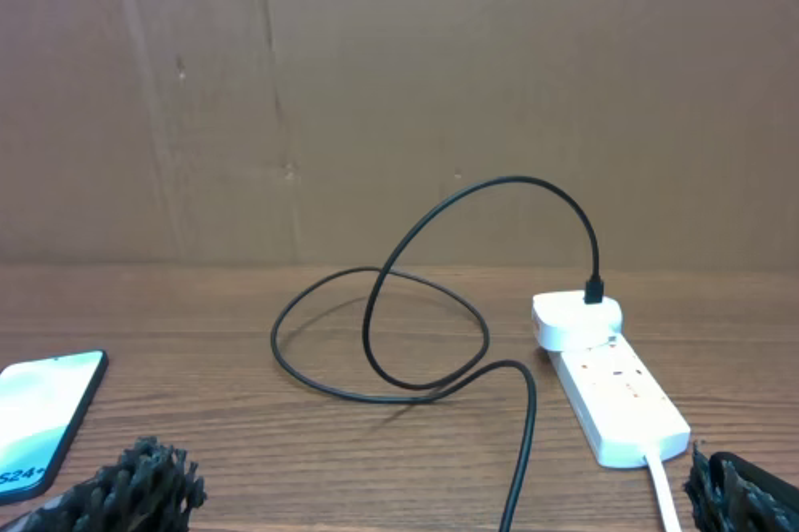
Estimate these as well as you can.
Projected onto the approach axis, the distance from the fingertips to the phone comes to 8 inches.
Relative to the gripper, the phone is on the left.
